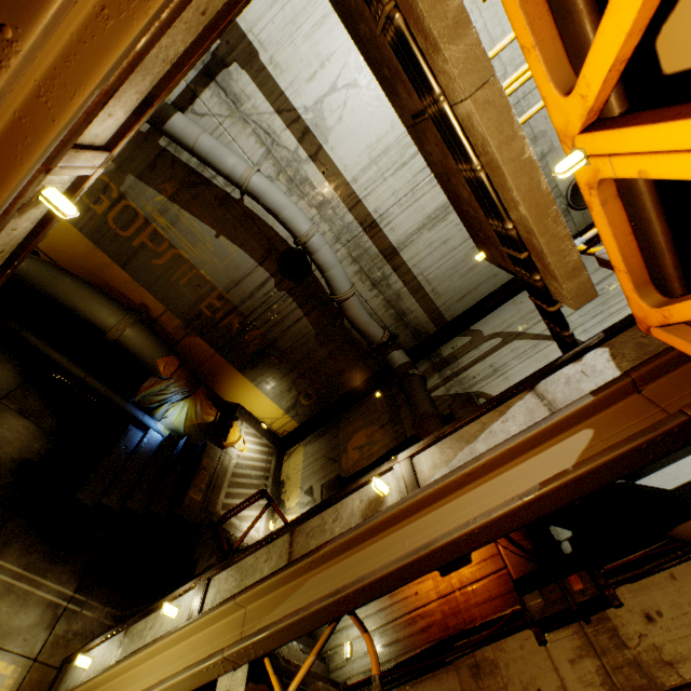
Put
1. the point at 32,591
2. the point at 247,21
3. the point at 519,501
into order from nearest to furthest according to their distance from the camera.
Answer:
the point at 519,501 < the point at 32,591 < the point at 247,21

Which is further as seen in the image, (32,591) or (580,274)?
(32,591)

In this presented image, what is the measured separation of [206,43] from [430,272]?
7.44 metres

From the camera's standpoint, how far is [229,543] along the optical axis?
6543mm

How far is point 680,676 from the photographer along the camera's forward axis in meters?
3.16

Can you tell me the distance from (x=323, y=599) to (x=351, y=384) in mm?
7506

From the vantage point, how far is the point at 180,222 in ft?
26.1

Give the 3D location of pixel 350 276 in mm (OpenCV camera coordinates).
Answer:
(123, -1736, 8750)

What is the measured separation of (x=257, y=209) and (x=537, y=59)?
23.9 feet

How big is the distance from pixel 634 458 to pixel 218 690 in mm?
4762

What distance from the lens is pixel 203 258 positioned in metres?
8.34

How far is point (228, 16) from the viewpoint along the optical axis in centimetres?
195

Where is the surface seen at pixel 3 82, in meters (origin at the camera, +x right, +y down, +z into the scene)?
(-1.18, -0.91, 1.20)

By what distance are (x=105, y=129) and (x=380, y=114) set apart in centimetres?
663

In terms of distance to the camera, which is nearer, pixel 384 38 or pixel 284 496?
pixel 384 38

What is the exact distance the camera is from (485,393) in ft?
23.2

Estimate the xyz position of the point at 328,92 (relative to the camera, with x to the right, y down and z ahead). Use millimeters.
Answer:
(-339, -5130, 7000)

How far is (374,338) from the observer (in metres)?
8.20

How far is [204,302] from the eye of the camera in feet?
29.0

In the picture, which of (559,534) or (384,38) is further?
(559,534)

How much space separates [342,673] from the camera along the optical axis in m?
5.05

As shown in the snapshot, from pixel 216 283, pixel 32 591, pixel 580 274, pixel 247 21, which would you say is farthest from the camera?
pixel 216 283

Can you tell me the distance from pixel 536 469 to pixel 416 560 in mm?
1127
